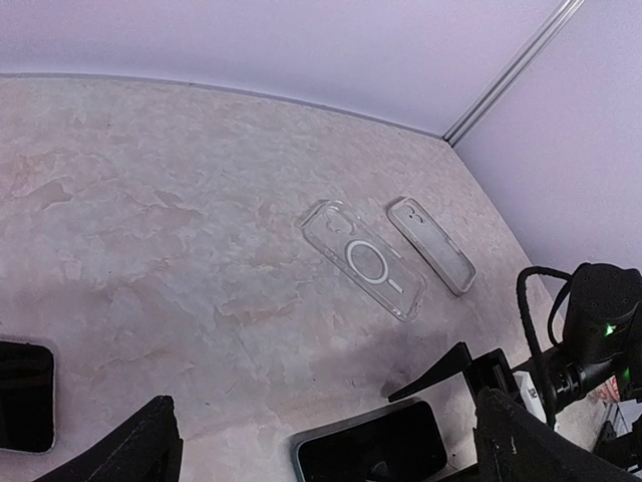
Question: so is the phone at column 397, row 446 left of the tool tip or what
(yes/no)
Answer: no

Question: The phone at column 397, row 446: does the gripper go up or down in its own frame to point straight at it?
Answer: down

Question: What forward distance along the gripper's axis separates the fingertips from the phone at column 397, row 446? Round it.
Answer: 9cm

